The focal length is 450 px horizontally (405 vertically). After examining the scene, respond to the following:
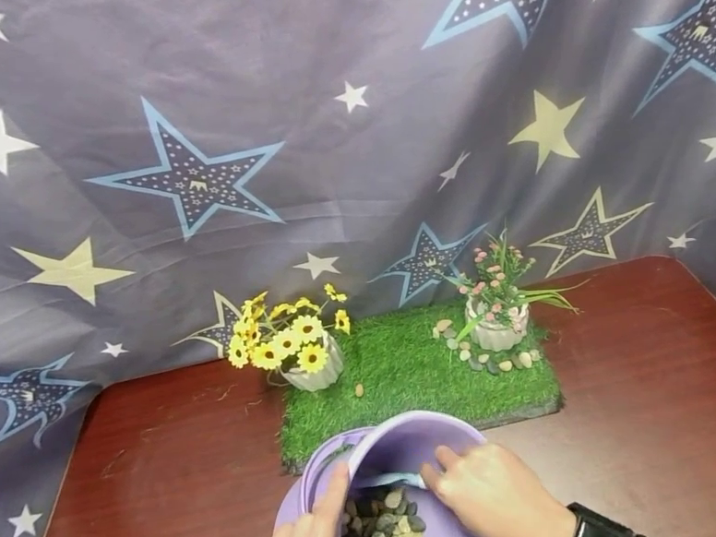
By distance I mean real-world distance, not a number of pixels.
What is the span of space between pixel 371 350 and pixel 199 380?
0.288 m

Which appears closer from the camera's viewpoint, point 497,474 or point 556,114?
point 497,474

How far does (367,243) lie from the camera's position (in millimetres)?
574

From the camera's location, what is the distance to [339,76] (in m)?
0.422

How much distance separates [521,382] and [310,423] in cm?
30.3

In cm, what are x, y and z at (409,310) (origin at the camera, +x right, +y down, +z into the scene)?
(8.5, 7.7, 73.2)

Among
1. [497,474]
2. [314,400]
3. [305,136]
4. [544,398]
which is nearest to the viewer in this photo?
[497,474]

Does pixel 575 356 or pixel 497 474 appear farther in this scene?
pixel 575 356

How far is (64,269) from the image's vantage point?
55.9 cm

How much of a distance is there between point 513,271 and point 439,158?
231 millimetres

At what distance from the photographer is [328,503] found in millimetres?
333

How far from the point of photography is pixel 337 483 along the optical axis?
34.9cm

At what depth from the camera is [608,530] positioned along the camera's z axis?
338 mm

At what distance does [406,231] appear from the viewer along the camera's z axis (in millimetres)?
584

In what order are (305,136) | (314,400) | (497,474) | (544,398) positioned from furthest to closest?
(314,400), (544,398), (305,136), (497,474)

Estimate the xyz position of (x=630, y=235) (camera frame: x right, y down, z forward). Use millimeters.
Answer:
(433, -57, 670)

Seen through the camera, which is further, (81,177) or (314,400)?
(314,400)

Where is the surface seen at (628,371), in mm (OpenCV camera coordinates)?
(376, 161, 593)

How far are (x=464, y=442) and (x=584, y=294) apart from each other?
1.283ft

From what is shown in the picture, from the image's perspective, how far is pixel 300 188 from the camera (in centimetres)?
53.0

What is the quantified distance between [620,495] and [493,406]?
0.591 ft

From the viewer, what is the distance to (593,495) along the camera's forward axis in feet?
1.666

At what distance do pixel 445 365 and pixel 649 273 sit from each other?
38.0 cm
